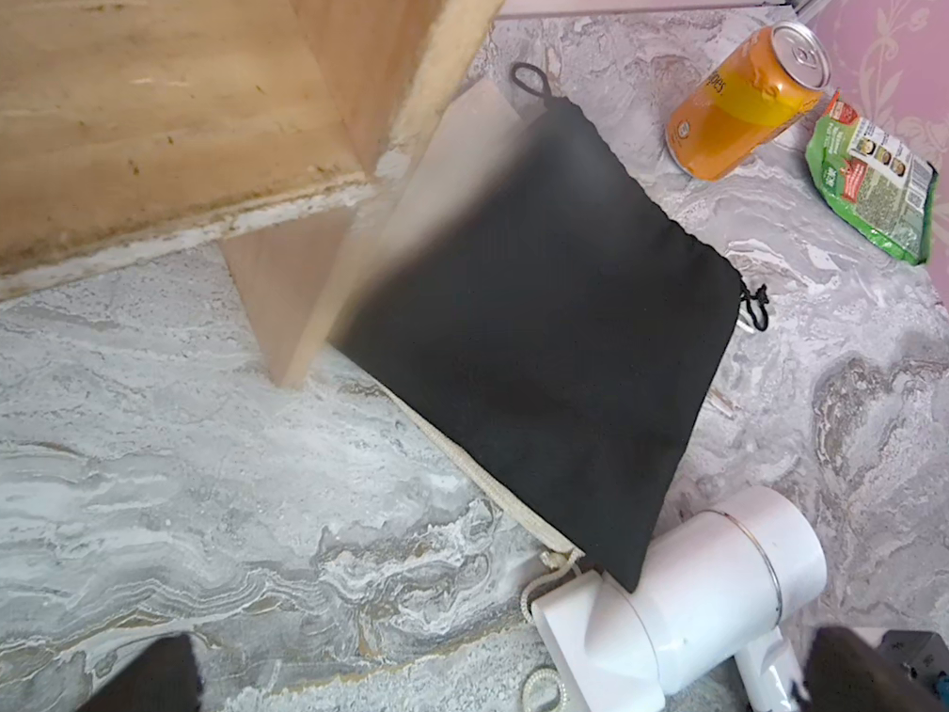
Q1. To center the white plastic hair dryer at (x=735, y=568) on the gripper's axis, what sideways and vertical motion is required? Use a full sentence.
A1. The in-plane displacement from the gripper axis to the white plastic hair dryer at (x=735, y=568) amounts to 129 millimeters to the right and 197 millimeters down.

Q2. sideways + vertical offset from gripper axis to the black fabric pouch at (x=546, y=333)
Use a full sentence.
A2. Aligning the claw with the black fabric pouch at (x=546, y=333) in the gripper's own frame takes 26 millimeters to the right and 106 millimeters down.

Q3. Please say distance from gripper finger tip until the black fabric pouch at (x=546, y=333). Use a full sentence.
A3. From the fingertips, the distance to the black fabric pouch at (x=546, y=333) comes to 301 millimeters.

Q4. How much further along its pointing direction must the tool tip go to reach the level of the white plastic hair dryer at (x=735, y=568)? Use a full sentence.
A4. Only counting the approach direction, the white plastic hair dryer at (x=735, y=568) is forward of the fingertip plane by 191 millimeters.

